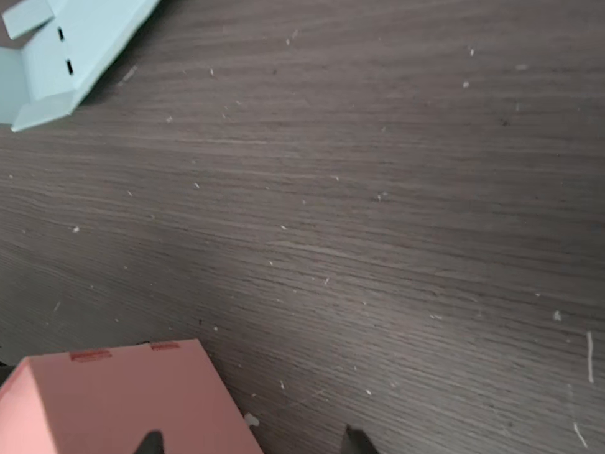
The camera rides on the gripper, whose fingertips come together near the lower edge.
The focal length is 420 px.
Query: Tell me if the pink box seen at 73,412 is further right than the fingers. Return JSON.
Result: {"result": false}
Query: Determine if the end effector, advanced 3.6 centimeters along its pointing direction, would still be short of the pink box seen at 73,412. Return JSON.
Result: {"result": true}
